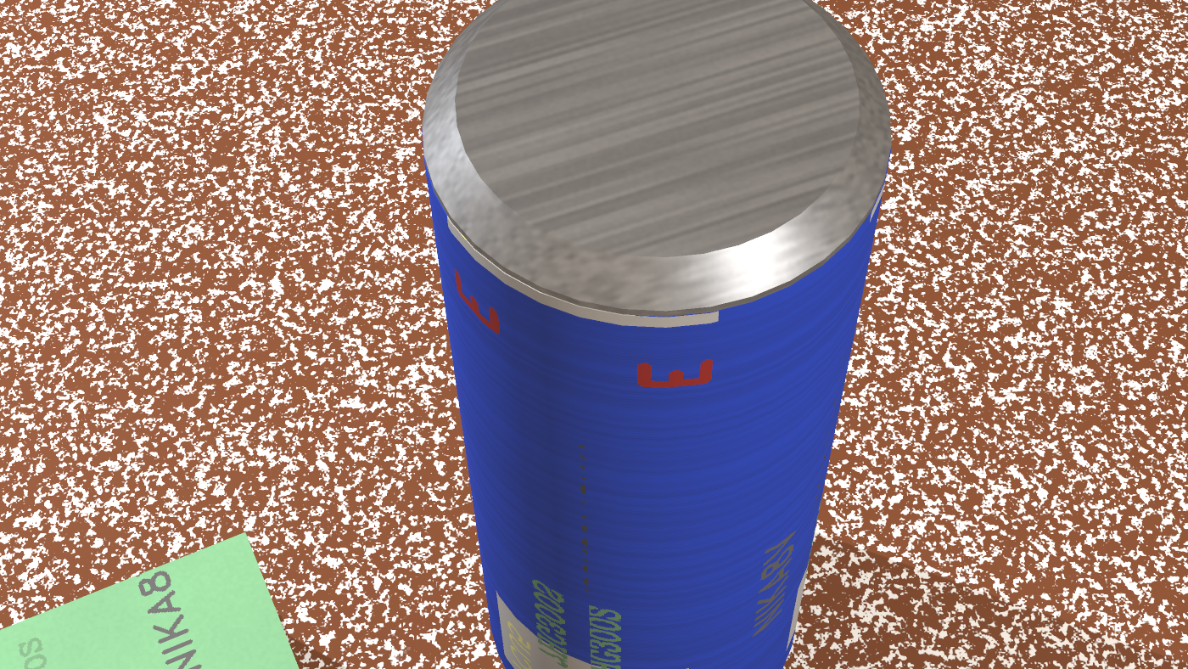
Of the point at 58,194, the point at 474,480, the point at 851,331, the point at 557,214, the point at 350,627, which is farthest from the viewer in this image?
the point at 58,194

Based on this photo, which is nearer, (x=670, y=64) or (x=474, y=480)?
(x=670, y=64)

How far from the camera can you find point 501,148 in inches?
7.45

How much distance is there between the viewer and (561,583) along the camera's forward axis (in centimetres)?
24.2

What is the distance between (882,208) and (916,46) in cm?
4.6

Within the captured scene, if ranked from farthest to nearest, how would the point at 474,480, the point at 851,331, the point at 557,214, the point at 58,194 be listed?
the point at 58,194 → the point at 474,480 → the point at 851,331 → the point at 557,214

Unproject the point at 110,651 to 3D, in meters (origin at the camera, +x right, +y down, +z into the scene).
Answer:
(-0.075, 0.049, 0.269)

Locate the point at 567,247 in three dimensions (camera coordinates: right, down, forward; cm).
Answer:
(-0.3, -0.9, 18.2)

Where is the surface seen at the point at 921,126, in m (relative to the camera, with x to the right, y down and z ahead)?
(0.069, -0.044, 0.366)

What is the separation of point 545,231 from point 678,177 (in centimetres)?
1.6

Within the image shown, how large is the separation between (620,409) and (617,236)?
0.025 meters

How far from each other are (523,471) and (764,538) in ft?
0.118

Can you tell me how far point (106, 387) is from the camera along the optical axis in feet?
1.089

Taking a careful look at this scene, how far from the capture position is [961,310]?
34.0 cm

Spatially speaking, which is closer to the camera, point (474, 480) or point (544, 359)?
point (544, 359)

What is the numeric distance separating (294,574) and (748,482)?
0.119 meters

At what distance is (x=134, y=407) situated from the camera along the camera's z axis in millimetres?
329

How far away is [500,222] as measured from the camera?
0.185 meters

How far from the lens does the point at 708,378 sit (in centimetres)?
19.3

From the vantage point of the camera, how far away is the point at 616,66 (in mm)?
196

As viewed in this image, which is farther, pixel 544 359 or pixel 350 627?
pixel 350 627

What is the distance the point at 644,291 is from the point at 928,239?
0.180 metres

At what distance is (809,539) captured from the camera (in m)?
0.256
